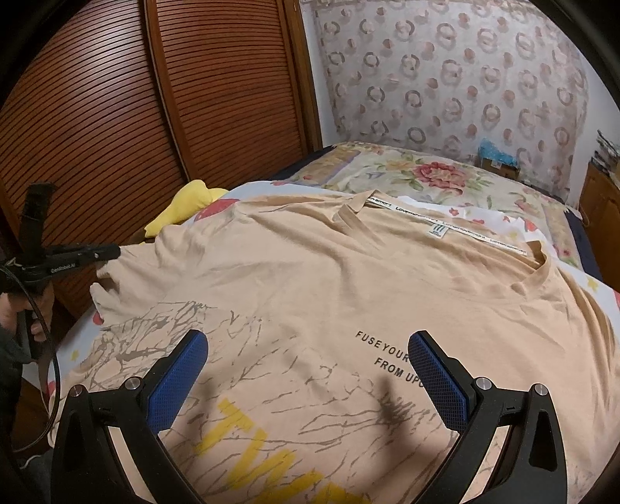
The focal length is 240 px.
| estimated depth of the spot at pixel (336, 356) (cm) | 19.7 |
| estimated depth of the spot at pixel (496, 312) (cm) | 19.2 |
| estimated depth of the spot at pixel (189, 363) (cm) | 8.7 |
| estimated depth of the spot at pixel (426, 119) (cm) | 138.8 |
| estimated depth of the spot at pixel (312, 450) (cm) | 13.9 |
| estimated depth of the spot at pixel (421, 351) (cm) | 9.5 |
